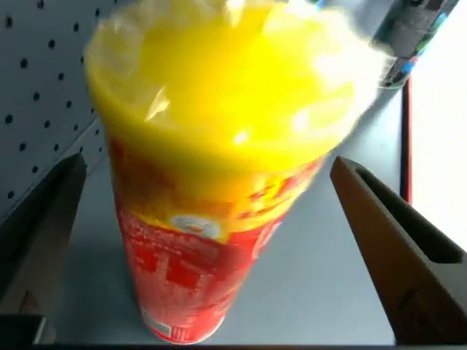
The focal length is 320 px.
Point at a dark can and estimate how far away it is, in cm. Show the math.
Pixel: (416, 17)
Opposite edges: (384, 20), (426, 48)
Size in the image = √((426 - 384)² + (48 - 20)²) = 50 px
Actual size ≈ 6.0 cm
Depth = focal length × actual size / size in the image = 320 × 6.0 / 50 = 38.4 cm
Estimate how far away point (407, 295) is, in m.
0.08
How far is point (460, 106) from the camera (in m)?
0.42
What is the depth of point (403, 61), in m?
0.40
